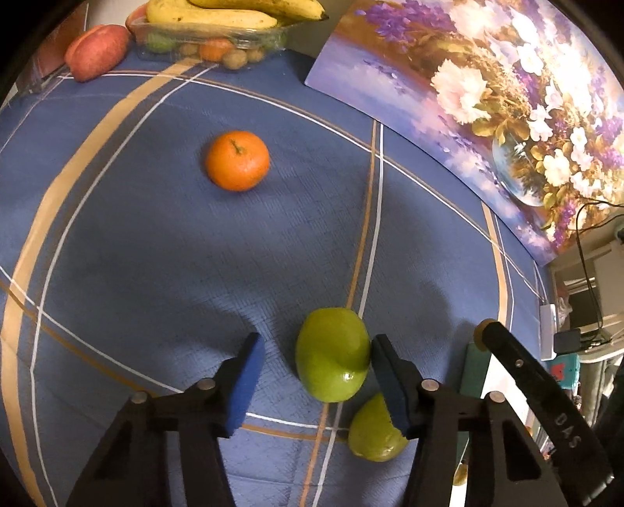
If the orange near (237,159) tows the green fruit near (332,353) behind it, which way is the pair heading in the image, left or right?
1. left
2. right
1. left
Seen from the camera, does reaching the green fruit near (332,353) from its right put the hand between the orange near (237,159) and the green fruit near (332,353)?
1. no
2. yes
1. no
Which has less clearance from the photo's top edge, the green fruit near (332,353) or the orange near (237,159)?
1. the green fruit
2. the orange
2. the orange
